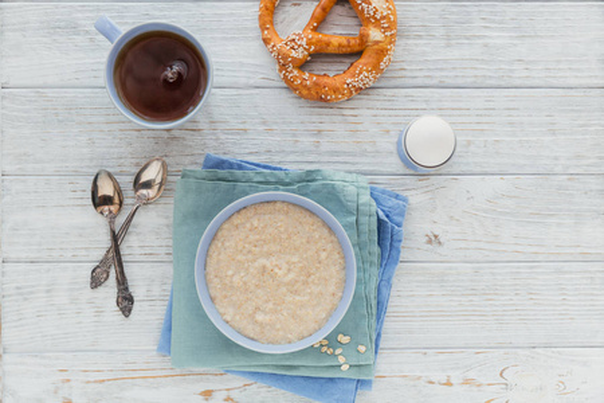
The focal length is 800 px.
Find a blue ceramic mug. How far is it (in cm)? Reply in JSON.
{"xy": [129, 36], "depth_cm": 70.2}
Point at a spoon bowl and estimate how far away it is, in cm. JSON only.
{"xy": [106, 194], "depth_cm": 76.3}
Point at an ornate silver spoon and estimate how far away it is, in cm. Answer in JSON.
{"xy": [110, 211], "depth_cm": 76.4}
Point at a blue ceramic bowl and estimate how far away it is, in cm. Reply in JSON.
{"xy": [212, 306], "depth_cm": 71.7}
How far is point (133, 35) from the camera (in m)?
0.70
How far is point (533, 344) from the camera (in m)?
0.80
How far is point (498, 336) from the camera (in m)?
0.80
